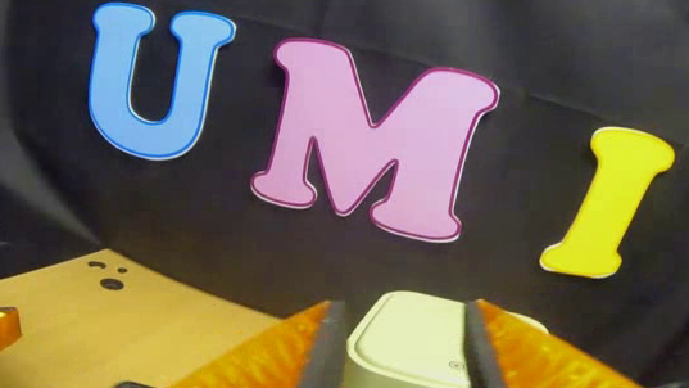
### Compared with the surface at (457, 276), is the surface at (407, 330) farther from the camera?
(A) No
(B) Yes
(A)

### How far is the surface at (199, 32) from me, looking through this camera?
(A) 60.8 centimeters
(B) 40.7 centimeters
(A)

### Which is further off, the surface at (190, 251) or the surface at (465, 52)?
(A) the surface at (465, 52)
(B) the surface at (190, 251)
(B)

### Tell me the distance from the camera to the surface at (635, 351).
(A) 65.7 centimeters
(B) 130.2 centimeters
(A)

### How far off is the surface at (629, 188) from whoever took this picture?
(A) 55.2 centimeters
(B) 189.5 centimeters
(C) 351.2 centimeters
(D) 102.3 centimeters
(A)

